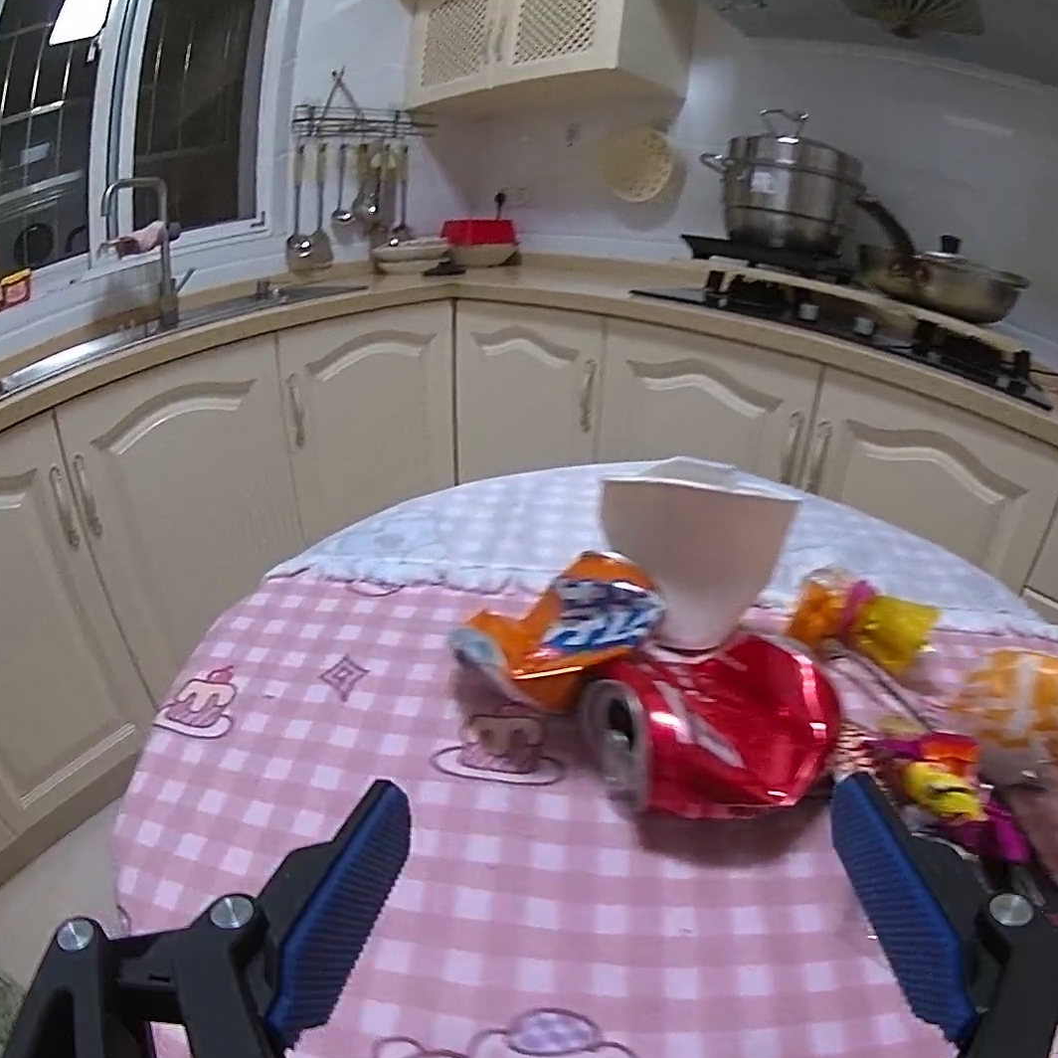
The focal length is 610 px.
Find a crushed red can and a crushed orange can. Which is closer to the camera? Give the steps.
Crushed red can: at (749, 744), depth ≈ 22.9 cm
Crushed orange can: at (600, 609), depth ≈ 28.1 cm
Compare the depths: 22.9 < 28.1
Closer to the camera: crushed red can
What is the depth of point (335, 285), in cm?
122.6
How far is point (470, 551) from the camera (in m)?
0.382
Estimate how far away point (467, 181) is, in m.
1.584
